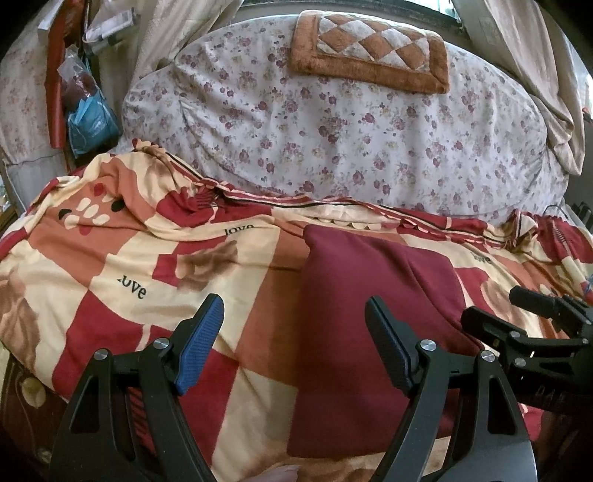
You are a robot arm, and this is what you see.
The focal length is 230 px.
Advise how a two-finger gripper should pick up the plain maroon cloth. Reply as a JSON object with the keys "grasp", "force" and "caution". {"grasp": "pinch a folded edge or corner of the cloth between the fingers", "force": "light but firm enough that the fabric does not slip", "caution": "avoid also pinching the patterned blanket underneath"}
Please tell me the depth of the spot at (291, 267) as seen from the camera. approx. 328 mm
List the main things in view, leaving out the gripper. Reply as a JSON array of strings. ["patterned blanket in red, orange and cream", "maroon cloth", "floral-covered backrest", "brown and white checkered mat", "light-coloured curtains", "blue plastic bag"]
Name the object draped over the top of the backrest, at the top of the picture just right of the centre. A brown and white checkered mat or cloth
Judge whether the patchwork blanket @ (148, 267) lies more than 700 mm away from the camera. no
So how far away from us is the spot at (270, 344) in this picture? approx. 224 mm
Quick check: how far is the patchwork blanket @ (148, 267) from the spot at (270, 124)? approx. 408 mm
